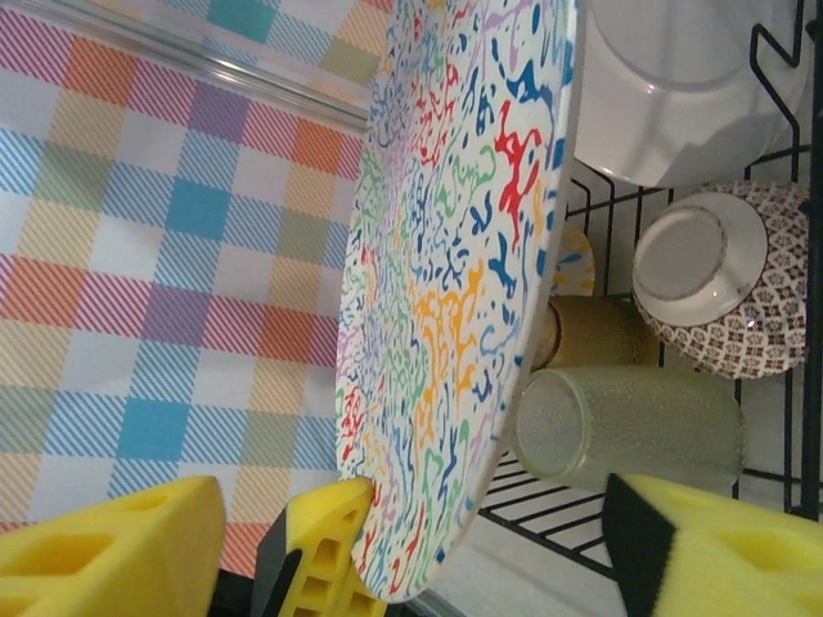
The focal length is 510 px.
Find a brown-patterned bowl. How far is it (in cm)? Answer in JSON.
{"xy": [718, 275], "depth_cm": 24.8}
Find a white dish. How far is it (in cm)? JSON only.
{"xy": [678, 112], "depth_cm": 27.7}
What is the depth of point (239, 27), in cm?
76.5
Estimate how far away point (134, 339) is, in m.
0.75
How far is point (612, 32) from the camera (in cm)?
28.1
